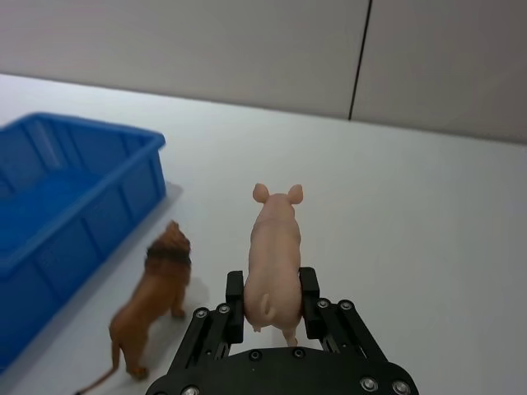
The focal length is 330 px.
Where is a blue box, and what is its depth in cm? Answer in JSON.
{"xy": [81, 180], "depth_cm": 38.4}
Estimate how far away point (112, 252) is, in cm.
30.1
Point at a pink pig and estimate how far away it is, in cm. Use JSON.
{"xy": [272, 292], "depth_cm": 15.4}
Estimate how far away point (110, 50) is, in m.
0.572
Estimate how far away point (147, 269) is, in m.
0.220
